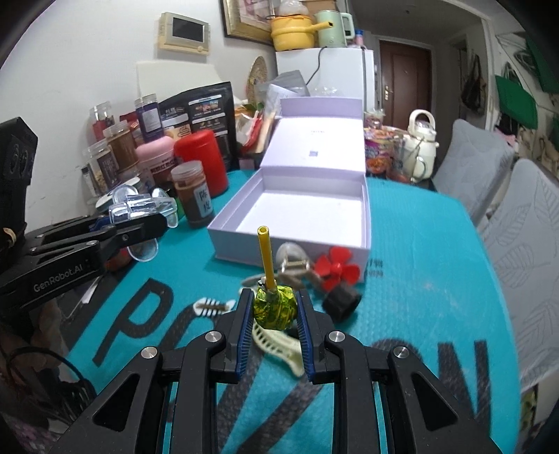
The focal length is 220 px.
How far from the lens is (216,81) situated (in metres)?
0.619

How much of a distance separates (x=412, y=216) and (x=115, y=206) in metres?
0.444

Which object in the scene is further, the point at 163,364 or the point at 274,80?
the point at 274,80

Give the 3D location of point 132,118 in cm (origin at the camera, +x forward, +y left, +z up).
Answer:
(41.0, 37.5, 31.7)

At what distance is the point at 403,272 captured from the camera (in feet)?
0.867

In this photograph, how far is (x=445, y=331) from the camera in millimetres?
184

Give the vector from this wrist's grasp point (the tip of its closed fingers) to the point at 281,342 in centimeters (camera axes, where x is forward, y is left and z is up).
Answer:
(6.2, -0.5, -6.4)

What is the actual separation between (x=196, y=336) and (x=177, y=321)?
0.122 feet

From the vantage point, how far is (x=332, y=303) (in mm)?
208

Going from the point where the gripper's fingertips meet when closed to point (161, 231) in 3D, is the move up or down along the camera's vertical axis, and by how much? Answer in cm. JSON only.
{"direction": "up", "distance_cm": 4.2}

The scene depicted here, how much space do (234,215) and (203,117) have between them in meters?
0.308

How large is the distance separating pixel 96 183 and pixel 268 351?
16.84 inches

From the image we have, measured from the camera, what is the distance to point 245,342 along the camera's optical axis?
0.081 meters

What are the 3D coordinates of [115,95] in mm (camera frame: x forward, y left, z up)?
(345, 409, 368)

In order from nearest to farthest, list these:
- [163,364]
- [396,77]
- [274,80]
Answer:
[163,364] → [274,80] → [396,77]

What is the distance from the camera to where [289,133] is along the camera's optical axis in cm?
48.9

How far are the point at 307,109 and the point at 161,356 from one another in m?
0.608

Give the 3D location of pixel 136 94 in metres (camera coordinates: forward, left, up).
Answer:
(0.401, 0.379, 0.395)

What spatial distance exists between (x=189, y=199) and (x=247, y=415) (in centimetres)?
33.8

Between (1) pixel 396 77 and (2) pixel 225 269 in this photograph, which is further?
(1) pixel 396 77

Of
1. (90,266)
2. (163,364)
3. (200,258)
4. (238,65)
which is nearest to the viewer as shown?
(163,364)

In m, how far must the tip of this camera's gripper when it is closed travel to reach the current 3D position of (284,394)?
0.122

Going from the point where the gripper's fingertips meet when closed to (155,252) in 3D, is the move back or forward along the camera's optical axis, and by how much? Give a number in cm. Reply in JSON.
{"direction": "forward", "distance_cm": 1.9}

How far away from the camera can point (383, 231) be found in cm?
33.5

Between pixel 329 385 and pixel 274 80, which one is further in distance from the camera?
pixel 274 80

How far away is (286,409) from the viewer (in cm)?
15.7

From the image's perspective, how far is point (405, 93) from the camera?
2.495 metres
